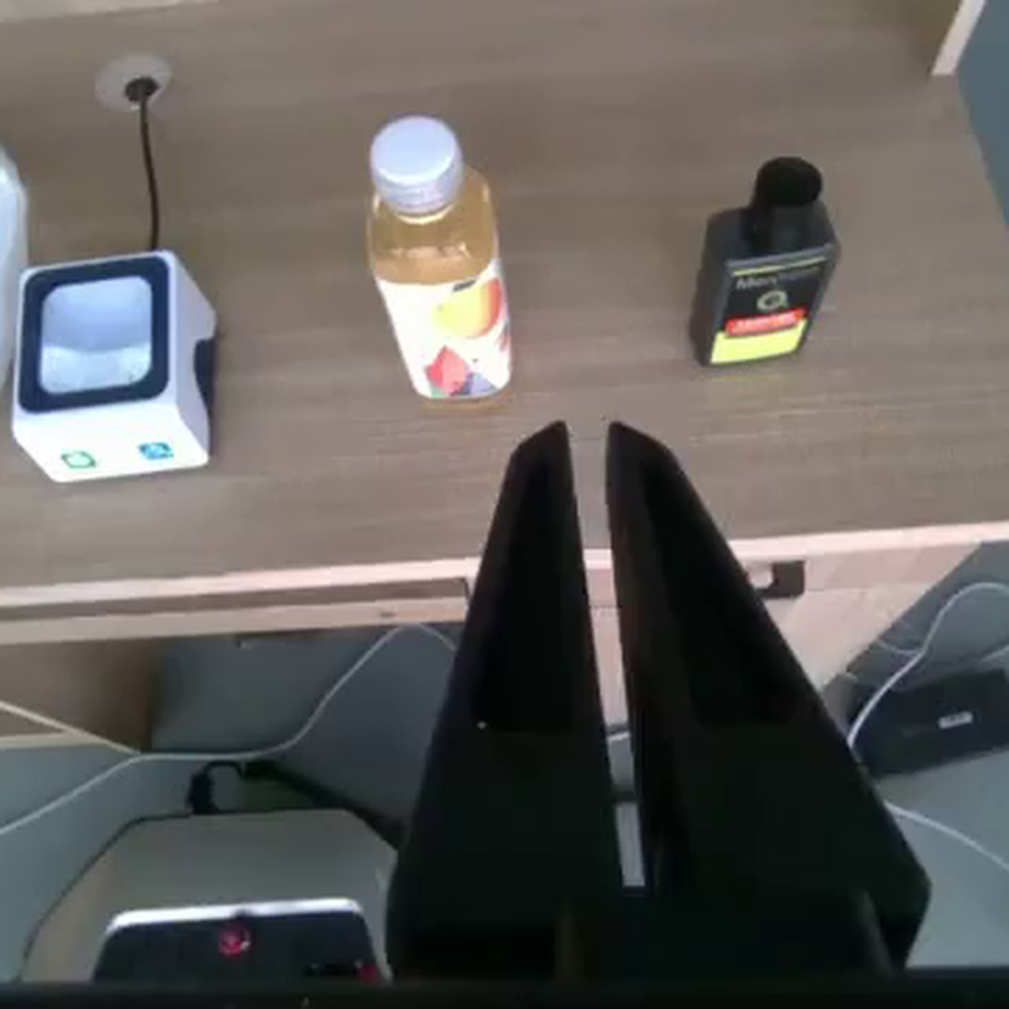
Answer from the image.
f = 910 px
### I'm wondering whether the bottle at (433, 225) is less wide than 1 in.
no

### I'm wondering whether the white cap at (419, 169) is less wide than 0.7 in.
no

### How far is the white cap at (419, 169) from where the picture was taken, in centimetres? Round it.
39 cm

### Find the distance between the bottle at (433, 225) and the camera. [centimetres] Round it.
41 cm

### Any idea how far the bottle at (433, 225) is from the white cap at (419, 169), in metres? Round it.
0.03 m

